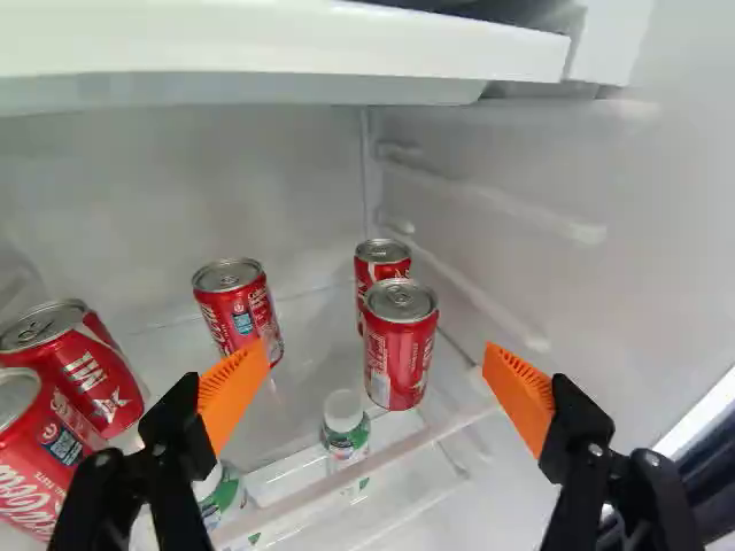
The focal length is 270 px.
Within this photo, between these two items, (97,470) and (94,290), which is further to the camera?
(94,290)

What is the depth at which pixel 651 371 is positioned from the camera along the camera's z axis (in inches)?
5.67

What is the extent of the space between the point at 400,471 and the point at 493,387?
10.58 inches

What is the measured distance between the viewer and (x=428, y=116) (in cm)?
25.1

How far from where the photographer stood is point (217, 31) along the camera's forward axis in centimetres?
6.3

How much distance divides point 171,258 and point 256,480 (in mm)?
291

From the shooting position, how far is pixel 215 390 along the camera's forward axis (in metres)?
0.128

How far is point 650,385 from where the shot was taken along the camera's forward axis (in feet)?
0.479

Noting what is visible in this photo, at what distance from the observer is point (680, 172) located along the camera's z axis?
0.115 m

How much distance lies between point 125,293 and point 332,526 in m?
0.367

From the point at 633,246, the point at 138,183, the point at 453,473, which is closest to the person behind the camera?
the point at 633,246

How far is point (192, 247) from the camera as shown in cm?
32.9

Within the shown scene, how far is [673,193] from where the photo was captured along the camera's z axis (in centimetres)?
11.9

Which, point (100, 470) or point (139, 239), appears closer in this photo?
point (100, 470)

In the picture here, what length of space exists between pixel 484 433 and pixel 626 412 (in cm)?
15.7

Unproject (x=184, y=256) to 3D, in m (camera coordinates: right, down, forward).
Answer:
(-0.235, -0.037, 0.329)

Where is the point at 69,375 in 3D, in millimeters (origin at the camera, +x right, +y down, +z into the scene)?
(-208, 60, 178)

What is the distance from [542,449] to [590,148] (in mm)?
153

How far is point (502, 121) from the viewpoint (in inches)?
7.33

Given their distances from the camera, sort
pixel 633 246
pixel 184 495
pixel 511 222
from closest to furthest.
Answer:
pixel 184 495
pixel 633 246
pixel 511 222

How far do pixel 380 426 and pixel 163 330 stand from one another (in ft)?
1.039

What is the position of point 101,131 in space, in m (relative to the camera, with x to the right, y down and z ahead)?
(-0.263, -0.148, 0.251)

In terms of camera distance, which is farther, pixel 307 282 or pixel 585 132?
pixel 307 282
